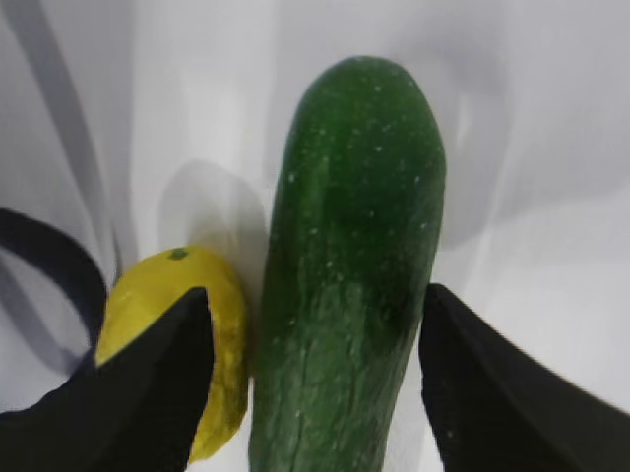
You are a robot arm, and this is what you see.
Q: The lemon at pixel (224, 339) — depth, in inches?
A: Approximately 6.7 in.
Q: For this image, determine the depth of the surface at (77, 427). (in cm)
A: Approximately 6.6 cm.
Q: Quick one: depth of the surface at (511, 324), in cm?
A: Approximately 15.6 cm.
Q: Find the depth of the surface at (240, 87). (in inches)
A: Approximately 6.9 in.
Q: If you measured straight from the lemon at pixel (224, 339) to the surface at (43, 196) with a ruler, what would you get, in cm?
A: Approximately 11.4 cm.
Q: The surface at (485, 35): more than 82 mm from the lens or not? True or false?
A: True.
